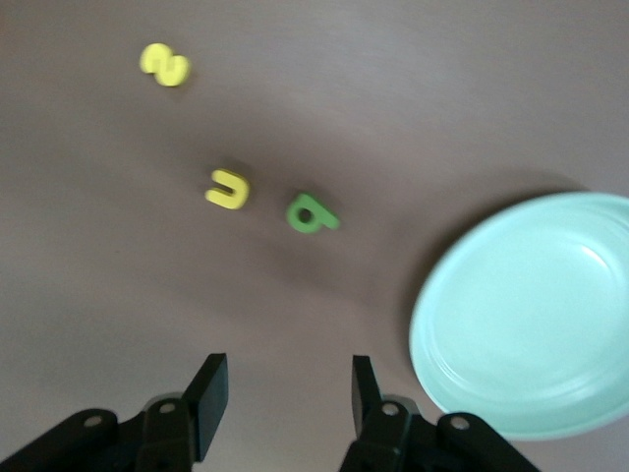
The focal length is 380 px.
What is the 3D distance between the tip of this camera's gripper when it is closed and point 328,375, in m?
0.157

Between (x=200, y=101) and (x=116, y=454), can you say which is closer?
(x=116, y=454)

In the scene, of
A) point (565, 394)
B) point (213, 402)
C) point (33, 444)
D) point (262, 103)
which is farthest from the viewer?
point (565, 394)

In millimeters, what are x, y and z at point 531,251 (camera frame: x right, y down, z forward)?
(151, 10, 266)

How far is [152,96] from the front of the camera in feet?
0.794

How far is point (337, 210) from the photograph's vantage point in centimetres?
26.5

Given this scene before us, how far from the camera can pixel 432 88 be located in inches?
9.32

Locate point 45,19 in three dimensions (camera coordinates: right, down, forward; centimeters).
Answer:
(-16.4, -13.2, 22.8)

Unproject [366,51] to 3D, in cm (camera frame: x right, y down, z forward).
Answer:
(3.0, -11.3, 23.1)

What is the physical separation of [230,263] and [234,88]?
0.397 feet

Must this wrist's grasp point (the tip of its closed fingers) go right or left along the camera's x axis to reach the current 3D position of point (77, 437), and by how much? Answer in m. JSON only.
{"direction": "left", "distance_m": 0.053}

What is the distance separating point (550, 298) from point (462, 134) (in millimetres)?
141

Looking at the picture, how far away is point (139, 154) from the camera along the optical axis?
0.836 feet

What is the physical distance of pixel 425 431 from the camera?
0.111 metres

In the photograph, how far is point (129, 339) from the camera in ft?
0.998

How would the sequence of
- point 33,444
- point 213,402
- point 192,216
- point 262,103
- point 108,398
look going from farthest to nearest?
point 108,398
point 192,216
point 262,103
point 213,402
point 33,444

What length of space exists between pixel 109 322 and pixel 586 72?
37.6cm

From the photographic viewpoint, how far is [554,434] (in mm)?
297

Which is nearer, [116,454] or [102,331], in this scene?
[116,454]

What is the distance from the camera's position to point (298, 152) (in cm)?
25.2

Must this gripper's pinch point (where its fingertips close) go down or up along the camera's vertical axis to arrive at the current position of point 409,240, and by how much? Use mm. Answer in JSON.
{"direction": "up", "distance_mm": 58}

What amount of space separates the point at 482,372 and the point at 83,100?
0.348 m

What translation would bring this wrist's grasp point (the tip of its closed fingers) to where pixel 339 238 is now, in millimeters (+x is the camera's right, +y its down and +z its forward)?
(27, -59, 108)

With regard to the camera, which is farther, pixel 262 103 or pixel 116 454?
pixel 262 103

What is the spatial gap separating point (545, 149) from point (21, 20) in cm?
33.7

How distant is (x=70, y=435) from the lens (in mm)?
102

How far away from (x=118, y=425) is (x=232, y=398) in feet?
0.735
